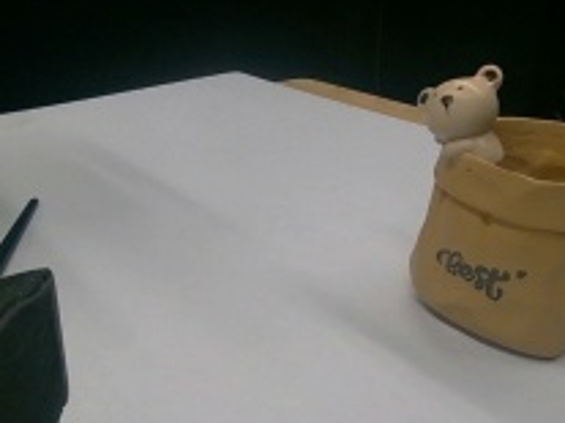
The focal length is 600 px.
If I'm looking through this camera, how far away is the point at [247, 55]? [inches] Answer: In camera coordinates, the point at [247, 55] has a depth of 57.1in.
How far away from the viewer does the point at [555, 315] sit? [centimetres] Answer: The point at [555, 315] has a depth from the camera of 22.4cm.
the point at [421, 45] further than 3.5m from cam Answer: No
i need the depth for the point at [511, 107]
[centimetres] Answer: From where the picture was taken, the point at [511, 107] is about 158.9cm away.
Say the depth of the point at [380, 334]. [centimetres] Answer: Measured from the camera, the point at [380, 334] is 25.5cm away.
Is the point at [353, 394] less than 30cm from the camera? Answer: Yes
